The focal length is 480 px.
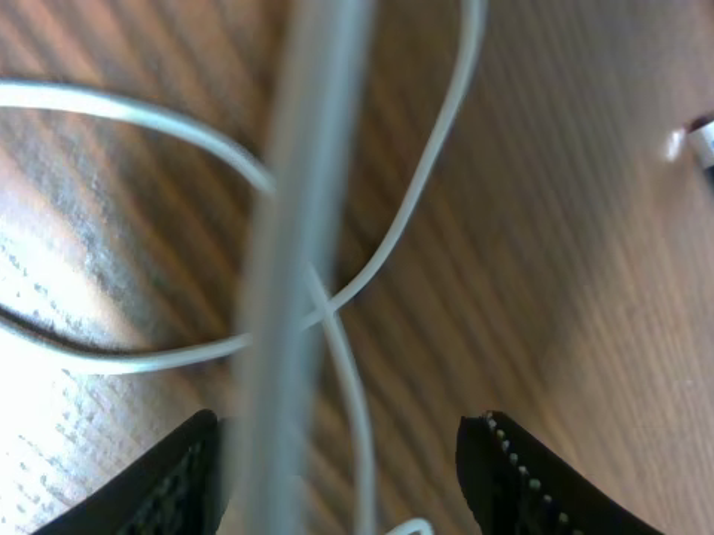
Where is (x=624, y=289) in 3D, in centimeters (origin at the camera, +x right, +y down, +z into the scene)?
(8.9, 0.7, 16.1)

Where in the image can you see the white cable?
[21,97]

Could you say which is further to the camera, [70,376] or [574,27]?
[574,27]

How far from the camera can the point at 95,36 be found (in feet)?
0.284

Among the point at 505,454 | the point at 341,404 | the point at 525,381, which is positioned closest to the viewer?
the point at 505,454

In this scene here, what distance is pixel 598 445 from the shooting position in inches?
7.02

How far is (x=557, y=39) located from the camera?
0.410 feet

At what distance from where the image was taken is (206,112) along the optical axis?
3.84 inches

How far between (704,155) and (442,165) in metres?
0.096

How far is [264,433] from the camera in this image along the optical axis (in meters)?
0.121

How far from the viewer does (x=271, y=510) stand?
5.06 inches

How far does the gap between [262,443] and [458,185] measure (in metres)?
0.083

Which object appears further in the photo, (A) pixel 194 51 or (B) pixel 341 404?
(B) pixel 341 404

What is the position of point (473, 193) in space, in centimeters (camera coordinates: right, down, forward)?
(3.1, -1.9, 12.7)

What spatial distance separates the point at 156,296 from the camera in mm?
103

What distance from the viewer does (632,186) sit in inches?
5.89

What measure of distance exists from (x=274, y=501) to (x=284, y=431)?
0.83 inches

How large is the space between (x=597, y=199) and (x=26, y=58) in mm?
145
